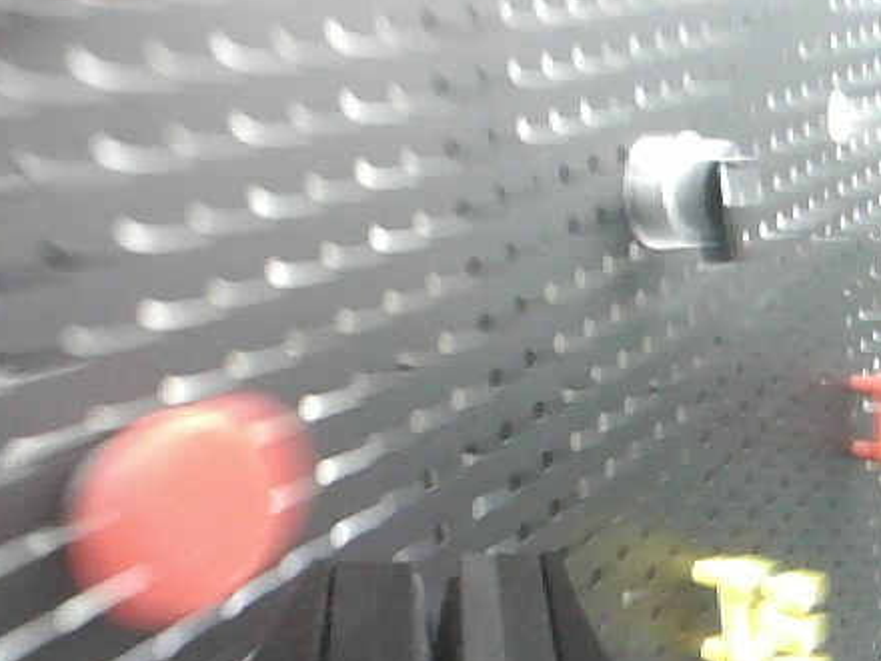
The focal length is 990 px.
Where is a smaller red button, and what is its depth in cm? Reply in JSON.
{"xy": [191, 505], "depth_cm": 18.5}
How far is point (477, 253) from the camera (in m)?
0.266
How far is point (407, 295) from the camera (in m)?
0.247
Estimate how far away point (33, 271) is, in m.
0.179
